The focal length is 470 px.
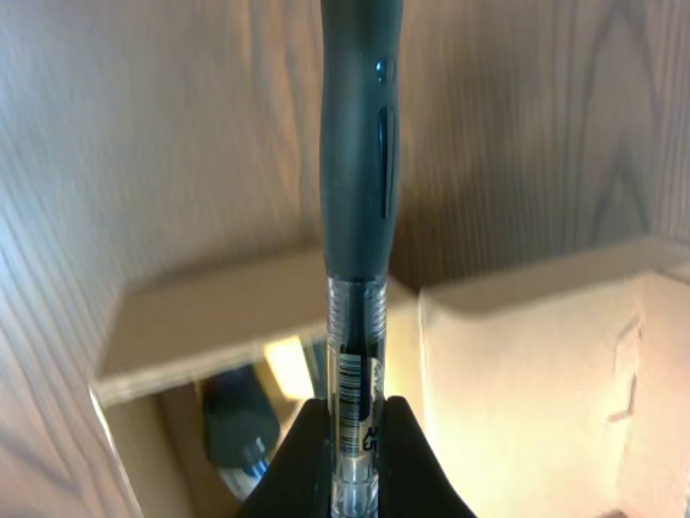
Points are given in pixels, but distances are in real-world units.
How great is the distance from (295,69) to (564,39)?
181mm

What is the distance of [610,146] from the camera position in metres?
0.340

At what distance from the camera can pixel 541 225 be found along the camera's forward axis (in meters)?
0.342

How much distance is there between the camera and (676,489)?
0.263 meters

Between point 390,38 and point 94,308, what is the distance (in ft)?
0.812

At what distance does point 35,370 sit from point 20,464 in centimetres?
6.2

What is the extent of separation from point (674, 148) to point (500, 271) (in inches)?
6.88

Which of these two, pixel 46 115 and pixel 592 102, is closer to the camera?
pixel 46 115

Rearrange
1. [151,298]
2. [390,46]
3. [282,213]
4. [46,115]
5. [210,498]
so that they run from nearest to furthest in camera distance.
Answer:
[390,46] → [46,115] → [151,298] → [282,213] → [210,498]

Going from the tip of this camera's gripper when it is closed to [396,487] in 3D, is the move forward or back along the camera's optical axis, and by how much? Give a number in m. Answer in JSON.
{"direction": "back", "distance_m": 0.033}

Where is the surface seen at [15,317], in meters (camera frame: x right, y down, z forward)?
(-0.176, 0.031, 0.249)

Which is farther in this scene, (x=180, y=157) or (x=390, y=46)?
(x=180, y=157)

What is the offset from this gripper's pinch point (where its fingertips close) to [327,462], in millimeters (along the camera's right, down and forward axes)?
(-3, -1, -20)

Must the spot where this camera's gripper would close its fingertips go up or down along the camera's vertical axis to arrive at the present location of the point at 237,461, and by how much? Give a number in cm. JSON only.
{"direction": "down", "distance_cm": 9.0}

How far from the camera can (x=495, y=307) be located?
0.698ft

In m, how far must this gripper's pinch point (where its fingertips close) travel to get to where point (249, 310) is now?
0.137

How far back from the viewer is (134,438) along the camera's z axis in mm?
220

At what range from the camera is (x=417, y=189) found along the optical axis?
30.0 cm

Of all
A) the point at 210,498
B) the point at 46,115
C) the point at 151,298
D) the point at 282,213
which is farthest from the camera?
the point at 210,498

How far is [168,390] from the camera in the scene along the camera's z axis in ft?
0.929

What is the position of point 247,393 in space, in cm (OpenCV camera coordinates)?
(-5.7, 7.9, 27.5)

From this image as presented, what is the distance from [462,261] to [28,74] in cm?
27.1

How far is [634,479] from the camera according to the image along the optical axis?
28.8cm

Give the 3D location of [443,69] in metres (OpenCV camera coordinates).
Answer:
(0.060, -0.114, 0.281)

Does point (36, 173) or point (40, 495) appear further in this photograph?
point (40, 495)

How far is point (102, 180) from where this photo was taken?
242 millimetres

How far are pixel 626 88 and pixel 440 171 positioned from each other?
0.156 meters
